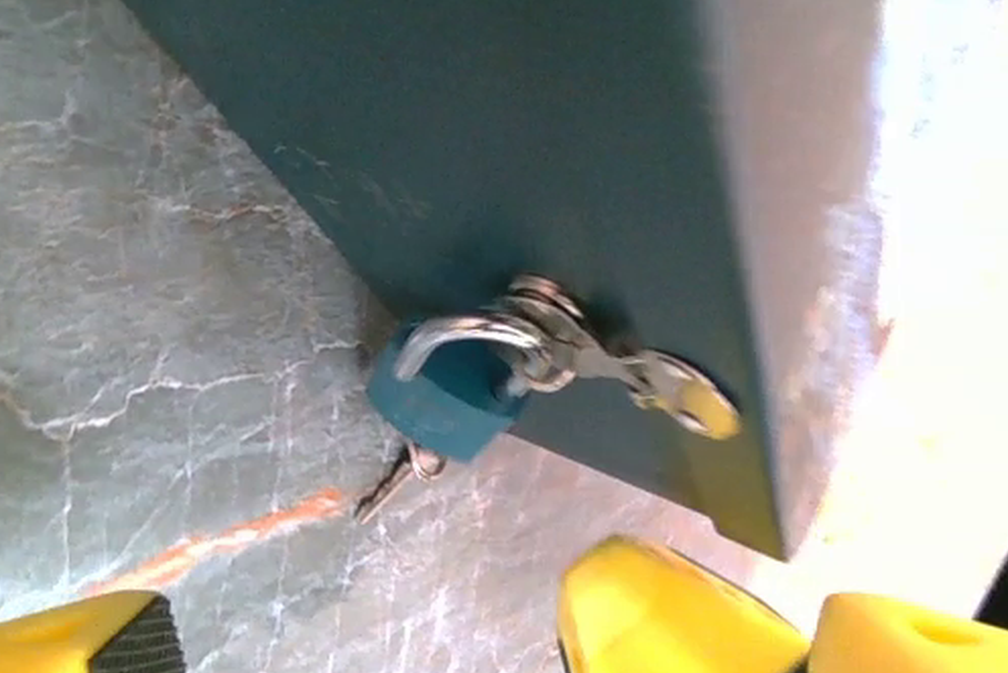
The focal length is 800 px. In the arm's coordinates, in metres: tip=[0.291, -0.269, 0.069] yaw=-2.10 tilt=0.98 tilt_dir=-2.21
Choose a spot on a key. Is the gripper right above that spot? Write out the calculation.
Key: pixel (393, 486)
Spot straight below the gripper: (184, 461)
Error right in the image ≈ 0.043 m
Error up in the image ≈ -0.036 m
Image right, in the arm's axes = (cos(yaw), sin(yaw)) = (cos(-2.10), sin(-2.10)) = (-0.505, -0.863)
Image up, in the arm's axes = (-sin(yaw), cos(yaw)) = (0.863, -0.505)
Move = error right × image right + error up × image up = 0.043 × (-0.505, -0.863) + (-0.036) × (0.863, -0.505) = (-0.053, -0.019) m
Target = tip + move = (0.291, -0.269) + (-0.053, -0.019) = (0.238, -0.288) m
Length of the move = √((-0.053)² + (-0.019)²) = 0.056 m
Lined up (within 0.02 m)? 0.056 ≥ 0.02, so no
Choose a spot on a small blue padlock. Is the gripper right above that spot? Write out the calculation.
Small blue padlock: pixel (448, 395)
Spot straight below the gripper: (184, 461)
Error right in the image ≈ 0.029 m
Error up in the image ≈ 0.006 m
Image right, in the arm's axes = (cos(yaw), sin(yaw)) = (cos(-2.10), sin(-2.10)) = (-0.505, -0.863)
Image up, in the arm's axes = (-sin(yaw), cos(yaw)) = (0.863, -0.505)
Move = error right × image right + error up × image up = 0.029 × (-0.505, -0.863) + 0.006 × (0.863, -0.505) = (-0.009, -0.028) m
Target = tip + move = (0.291, -0.269) + (-0.009, -0.028) = (0.282, -0.297) m
Length of the move = √((-0.009)² + (-0.028)²) = 0.029 m
Lined up (within 0.02 m)? 0.029 ≥ 0.02, so no
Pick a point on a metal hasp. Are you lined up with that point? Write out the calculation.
Metal hasp: pixel (600, 364)
Spot straight below the gripper: (184, 461)
Error right in the image ≈ 0.032 m
Error up in the image ≈ 0.019 m
Image right, in the arm's axes = (cos(yaw), sin(yaw)) = (cos(-2.10), sin(-2.10)) = (-0.505, -0.863)
Image up, in the arm's axes = (-sin(yaw), cos(yaw)) = (0.863, -0.505)
Move = error right × image right + error up × image up = 0.032 × (-0.505, -0.863) + 0.019 × (0.863, -0.505) = (0.000, -0.037) m
Target = tip + move = (0.291, -0.269) + (0.000, -0.037) = (0.291, -0.306) m
Length of the move = √(0.000² + (-0.037)²) = 0.037 m
Lined up (within 0.02 m)? 0.037 ≥ 0.02, so no
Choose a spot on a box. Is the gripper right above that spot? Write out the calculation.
Box: pixel (452, 70)
Spot straight below the gripper: (184, 461)
Error right in the image ≈ 0.007 m
Error up in the image ≈ 0.061 m
Image right, in the arm's axes = (cos(yaw), sin(yaw)) = (cos(-2.10), sin(-2.10)) = (-0.505, -0.863)
Image up, in the arm's axes = (-sin(yaw), cos(yaw)) = (0.863, -0.505)
Move = error right × image right + error up × image up = 0.007 × (-0.505, -0.863) + 0.061 × (0.863, -0.505) = (0.049, -0.037) m
Target = tip + move = (0.291, -0.269) + (0.049, -0.037) = (0.340, -0.306) m
Length of the move = √(0.049² + (-0.037)²) = 0.061 m
Lined up (within 0.02 m)? 0.061 ≥ 0.02, so no
